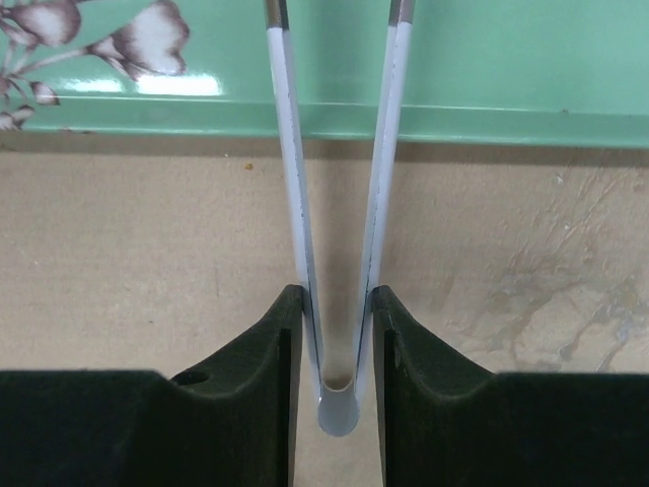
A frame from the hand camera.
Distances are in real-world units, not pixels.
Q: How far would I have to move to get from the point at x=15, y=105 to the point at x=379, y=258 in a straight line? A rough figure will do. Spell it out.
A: fourteen centimetres
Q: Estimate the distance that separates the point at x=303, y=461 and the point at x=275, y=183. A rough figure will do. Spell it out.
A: thirteen centimetres
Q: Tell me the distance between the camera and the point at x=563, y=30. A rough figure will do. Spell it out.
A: fifteen centimetres
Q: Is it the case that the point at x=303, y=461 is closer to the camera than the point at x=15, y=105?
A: no
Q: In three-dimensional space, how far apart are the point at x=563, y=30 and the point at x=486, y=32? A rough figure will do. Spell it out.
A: three centimetres
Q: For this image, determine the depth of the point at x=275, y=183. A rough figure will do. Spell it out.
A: seventeen centimetres
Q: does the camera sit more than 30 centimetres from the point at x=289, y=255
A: no
